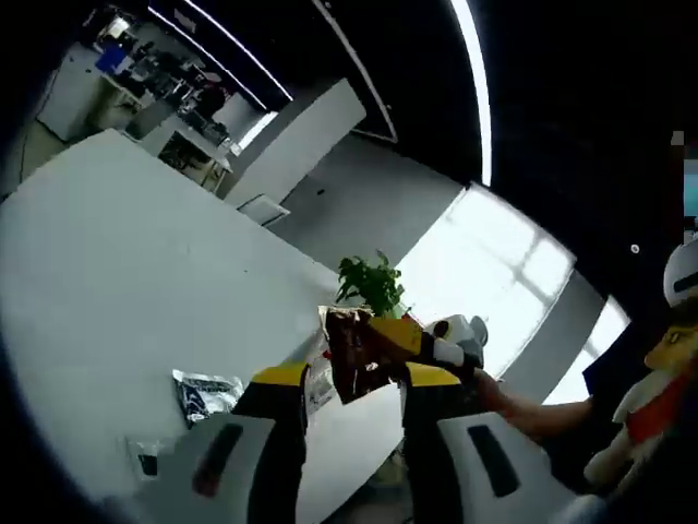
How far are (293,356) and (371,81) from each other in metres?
3.146

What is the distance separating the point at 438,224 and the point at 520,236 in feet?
3.498

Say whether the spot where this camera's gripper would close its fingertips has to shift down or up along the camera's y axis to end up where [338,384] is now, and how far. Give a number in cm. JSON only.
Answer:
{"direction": "down", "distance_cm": 3.5}

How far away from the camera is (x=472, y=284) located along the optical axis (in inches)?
90.71

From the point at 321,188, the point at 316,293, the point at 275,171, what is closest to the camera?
the point at 316,293

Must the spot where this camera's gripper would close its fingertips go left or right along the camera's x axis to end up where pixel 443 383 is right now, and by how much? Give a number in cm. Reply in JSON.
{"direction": "right", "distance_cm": 3.9}

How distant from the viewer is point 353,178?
134.44 inches

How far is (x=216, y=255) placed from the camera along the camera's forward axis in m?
0.553

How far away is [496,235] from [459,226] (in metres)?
0.484

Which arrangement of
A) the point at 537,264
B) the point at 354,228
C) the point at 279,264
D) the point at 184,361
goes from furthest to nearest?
the point at 354,228
the point at 537,264
the point at 279,264
the point at 184,361

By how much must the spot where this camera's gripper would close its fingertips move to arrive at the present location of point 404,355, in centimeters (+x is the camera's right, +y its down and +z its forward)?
(4.1, 2.1, 3.6)

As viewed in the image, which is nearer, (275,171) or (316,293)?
(316,293)

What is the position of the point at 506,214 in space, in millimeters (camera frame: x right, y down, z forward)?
(1890, -574, 2344)

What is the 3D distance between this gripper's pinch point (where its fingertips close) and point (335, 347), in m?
0.029

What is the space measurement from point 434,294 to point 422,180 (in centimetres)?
157.5

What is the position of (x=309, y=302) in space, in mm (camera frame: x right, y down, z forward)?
(-169, 159, 855)

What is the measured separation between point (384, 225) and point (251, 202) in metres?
2.063

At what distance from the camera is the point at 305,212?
3.522 metres

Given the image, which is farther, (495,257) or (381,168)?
(381,168)

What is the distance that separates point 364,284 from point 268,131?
2634mm

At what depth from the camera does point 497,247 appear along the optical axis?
229.6 centimetres

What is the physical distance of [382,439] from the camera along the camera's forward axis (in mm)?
409

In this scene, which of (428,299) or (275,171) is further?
(275,171)

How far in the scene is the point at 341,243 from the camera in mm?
3094

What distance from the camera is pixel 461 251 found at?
2480 mm

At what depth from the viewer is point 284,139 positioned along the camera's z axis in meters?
2.465

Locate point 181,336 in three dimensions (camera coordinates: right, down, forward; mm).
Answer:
(-262, 115, 264)
